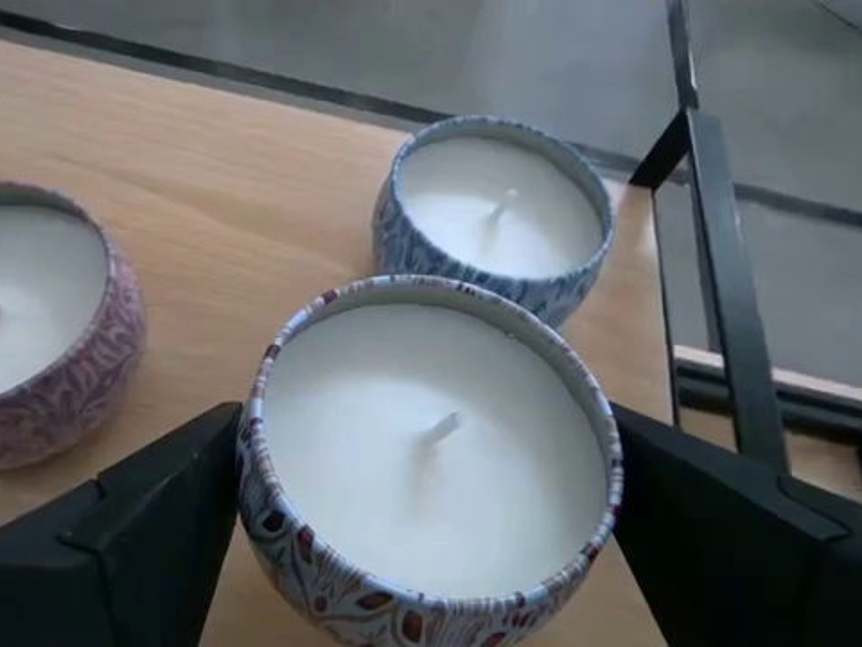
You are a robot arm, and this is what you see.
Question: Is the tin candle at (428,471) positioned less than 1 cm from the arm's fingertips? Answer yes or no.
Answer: no

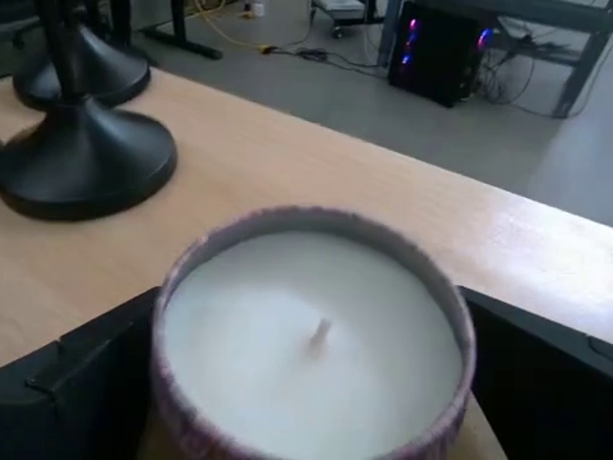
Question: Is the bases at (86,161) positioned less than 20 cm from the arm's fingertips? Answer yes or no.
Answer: yes

